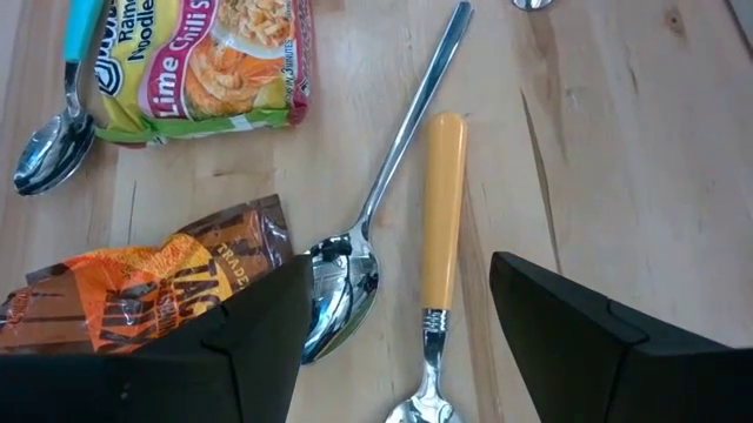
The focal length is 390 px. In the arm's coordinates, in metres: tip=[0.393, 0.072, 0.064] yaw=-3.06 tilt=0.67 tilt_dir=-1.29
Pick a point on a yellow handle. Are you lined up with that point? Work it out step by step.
Yellow handle: pixel (438, 223)
Going straight down, the gripper lands at: (422, 293)
Gap right in the image ≈ 0.009 m
Gap up in the image ≈ 0.031 m
Image right, in the arm's axes = (cos(yaw), sin(yaw)) = (cos(-3.06), sin(-3.06)) = (-0.997, -0.082)
Image up, in the arm's axes = (-sin(yaw), cos(yaw)) = (0.082, -0.997)
Move = gap right × image right + gap up × image up = 0.009 × (-0.997, -0.082) + 0.031 × (0.082, -0.997) = (-0.006, -0.032) m
New position = tip + move = (0.393, 0.072) + (-0.006, -0.032) = (0.387, 0.040) m
Distance to move = √((-0.006)² + (-0.032)²) = 0.033 m
Lined up (within 0.02 m)? 0.033 ≥ 0.02, so no
